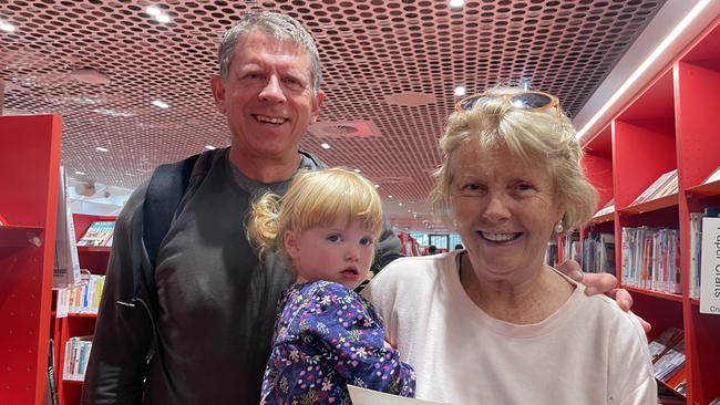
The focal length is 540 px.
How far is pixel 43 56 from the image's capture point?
5.11 metres

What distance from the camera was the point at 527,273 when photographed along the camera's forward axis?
1.32 metres

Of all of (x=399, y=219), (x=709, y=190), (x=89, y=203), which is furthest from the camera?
(x=399, y=219)

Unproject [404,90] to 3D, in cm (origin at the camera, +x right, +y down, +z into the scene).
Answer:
(47, -117, 560)

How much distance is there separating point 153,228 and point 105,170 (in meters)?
11.9

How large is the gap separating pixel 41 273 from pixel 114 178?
39.3ft

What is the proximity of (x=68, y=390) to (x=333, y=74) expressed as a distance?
4228mm

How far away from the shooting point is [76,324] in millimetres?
5578

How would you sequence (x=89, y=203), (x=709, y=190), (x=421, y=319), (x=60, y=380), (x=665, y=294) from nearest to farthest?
(x=421, y=319), (x=709, y=190), (x=665, y=294), (x=60, y=380), (x=89, y=203)

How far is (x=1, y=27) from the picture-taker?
4.44 metres

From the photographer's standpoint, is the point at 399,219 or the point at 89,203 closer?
the point at 89,203

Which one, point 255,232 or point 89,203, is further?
point 89,203

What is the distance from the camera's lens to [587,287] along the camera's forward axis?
1333mm

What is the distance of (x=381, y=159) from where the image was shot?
31.6 feet

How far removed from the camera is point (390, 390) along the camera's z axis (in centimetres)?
124

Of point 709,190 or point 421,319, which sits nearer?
point 421,319

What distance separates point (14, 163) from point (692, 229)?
3.41m

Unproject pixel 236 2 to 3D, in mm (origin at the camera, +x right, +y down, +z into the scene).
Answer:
(-873, -1413, 3801)

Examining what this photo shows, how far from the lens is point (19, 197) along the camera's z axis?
2.59m

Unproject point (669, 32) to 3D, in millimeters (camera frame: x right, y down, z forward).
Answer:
(1674, -920, 2908)

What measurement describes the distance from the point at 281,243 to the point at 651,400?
945mm

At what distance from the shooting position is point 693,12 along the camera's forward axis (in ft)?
8.55

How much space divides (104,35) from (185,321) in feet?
12.9
